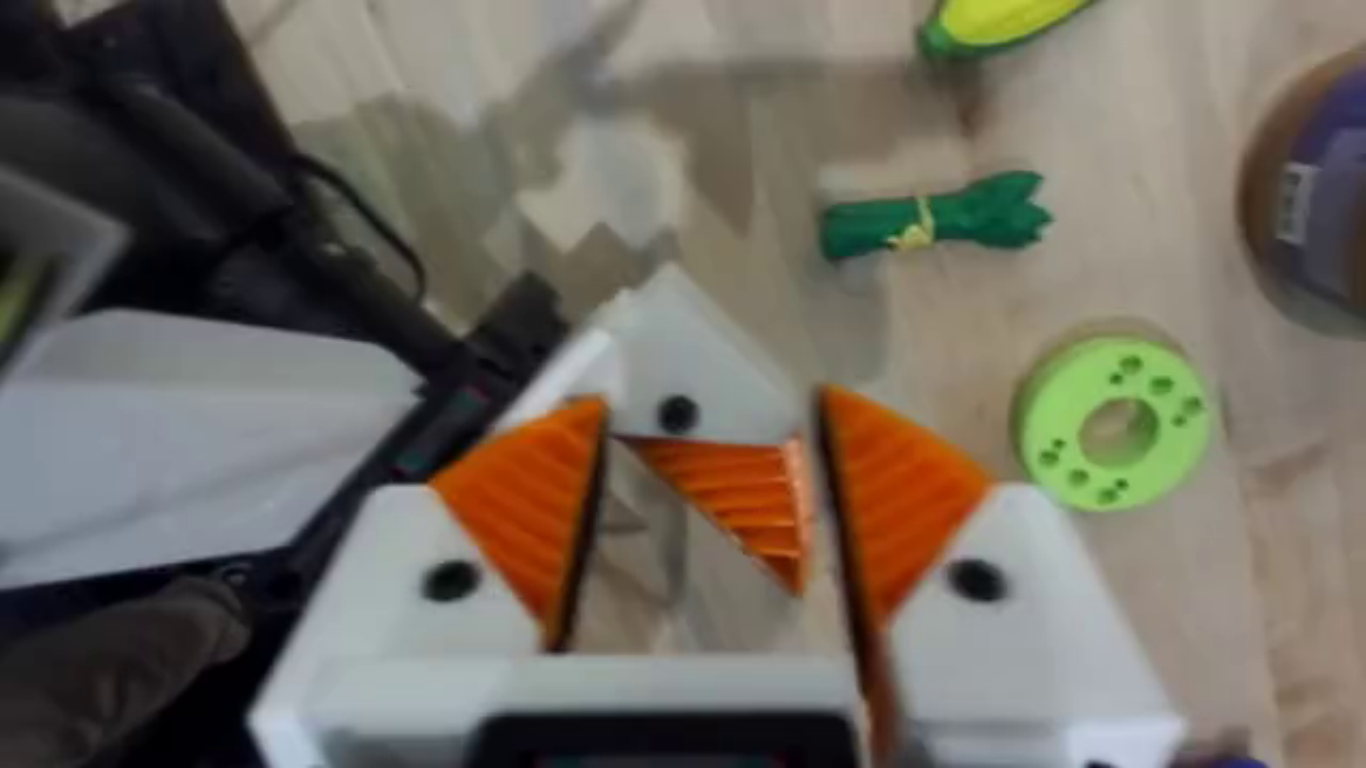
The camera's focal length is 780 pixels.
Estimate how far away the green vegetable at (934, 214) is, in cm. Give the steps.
True size ~ 9.5 cm
Edges: (821, 223), (1044, 207)
Apparent size = sqrt((1044 - 821)**2 + (223 - 207)**2) = 224 px
Distance from the camera = focal length * true size / apparent size = 780 * 9.5 / 224 = 33.1 cm
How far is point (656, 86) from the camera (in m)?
0.349
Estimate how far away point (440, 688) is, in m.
0.105
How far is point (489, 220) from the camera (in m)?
0.372
